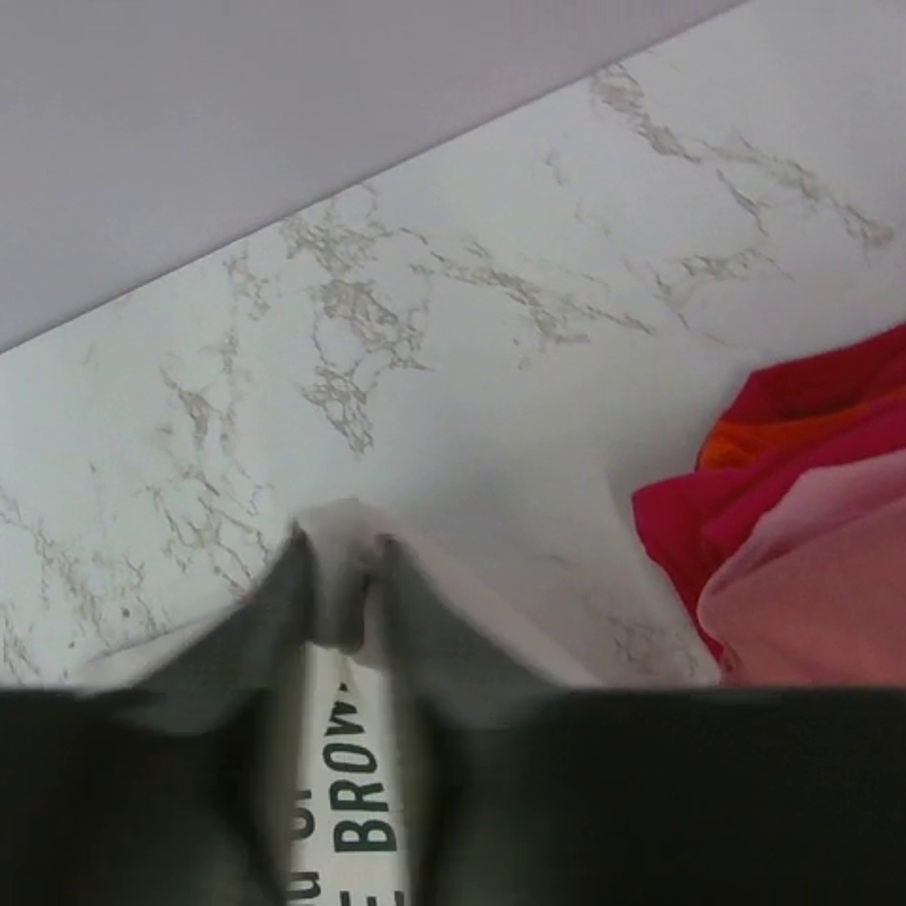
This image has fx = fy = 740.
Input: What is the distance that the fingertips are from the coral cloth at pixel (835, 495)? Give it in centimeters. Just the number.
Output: 16.9
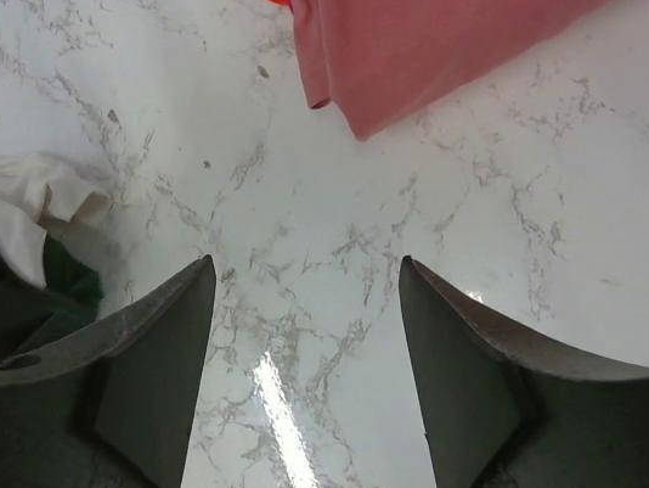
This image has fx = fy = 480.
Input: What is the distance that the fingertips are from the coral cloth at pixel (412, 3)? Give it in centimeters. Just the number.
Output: 15.5
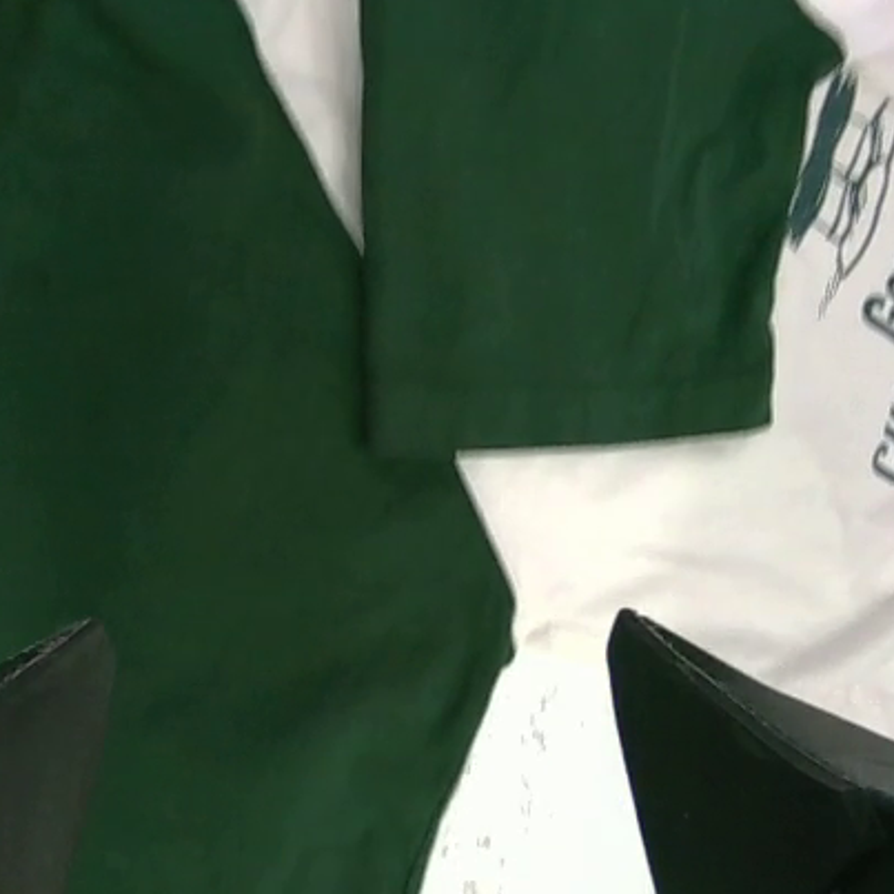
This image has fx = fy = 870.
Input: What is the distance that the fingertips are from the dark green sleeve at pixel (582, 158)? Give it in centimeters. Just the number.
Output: 23.3
